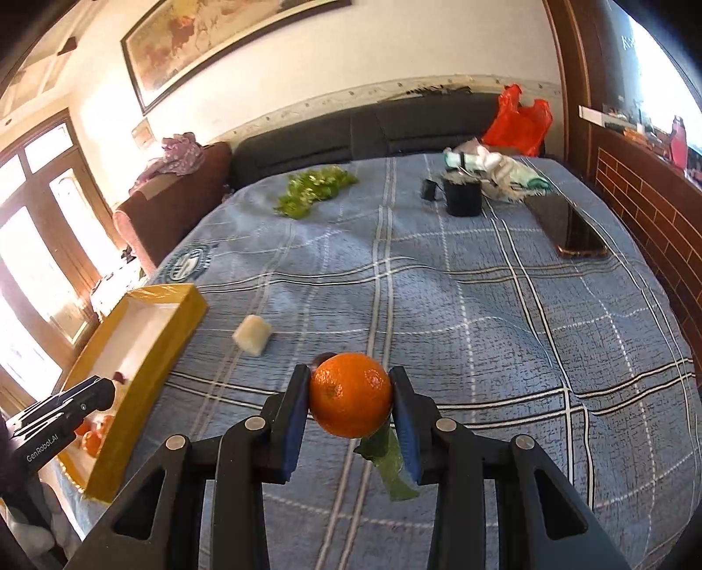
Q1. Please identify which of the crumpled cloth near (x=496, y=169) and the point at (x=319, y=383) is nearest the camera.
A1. the point at (x=319, y=383)

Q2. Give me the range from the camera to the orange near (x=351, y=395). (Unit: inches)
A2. approximately 3.8 inches

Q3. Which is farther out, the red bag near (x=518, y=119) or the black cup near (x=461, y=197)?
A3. the red bag

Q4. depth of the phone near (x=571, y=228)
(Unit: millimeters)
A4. approximately 242 millimeters

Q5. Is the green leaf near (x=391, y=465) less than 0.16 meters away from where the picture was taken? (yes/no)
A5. yes

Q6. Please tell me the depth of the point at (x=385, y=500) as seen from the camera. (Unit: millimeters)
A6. approximately 139 millimeters

